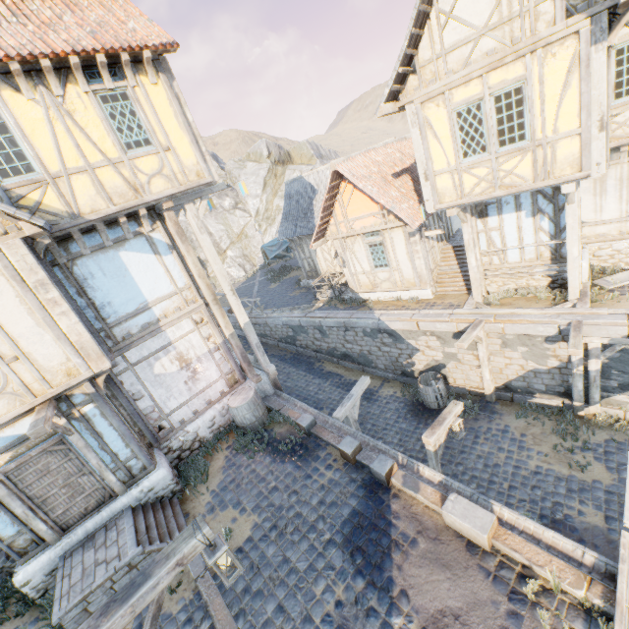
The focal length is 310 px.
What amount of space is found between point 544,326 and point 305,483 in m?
8.21

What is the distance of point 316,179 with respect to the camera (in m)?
18.5

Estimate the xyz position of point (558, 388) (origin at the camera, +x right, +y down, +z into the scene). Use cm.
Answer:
(794, 241, 1023)

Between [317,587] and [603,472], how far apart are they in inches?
325

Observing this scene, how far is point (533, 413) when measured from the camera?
1067cm

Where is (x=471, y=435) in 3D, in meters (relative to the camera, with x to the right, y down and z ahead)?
(5.34, 4.14, 10.72)

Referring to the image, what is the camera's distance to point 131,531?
22.7 feet

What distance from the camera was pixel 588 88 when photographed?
6566mm

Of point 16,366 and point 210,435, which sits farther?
point 210,435

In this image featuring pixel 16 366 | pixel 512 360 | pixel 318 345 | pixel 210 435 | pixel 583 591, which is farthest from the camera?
pixel 318 345

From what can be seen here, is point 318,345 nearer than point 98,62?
No

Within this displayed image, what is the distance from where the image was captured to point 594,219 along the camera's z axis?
10.4m

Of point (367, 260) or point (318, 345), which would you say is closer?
point (367, 260)

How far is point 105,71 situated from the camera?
22.5 ft

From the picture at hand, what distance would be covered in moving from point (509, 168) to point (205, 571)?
37.9 ft

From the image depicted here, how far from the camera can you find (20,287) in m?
6.05

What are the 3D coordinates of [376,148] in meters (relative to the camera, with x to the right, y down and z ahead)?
(2.73, -7.24, 13.76)

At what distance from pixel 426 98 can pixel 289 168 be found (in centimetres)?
3502

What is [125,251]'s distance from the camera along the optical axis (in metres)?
8.07

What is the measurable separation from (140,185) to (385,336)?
10.2 meters

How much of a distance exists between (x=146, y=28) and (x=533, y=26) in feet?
28.3

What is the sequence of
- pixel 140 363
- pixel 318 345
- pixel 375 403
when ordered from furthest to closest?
pixel 318 345
pixel 375 403
pixel 140 363

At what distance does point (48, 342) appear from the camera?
643 centimetres
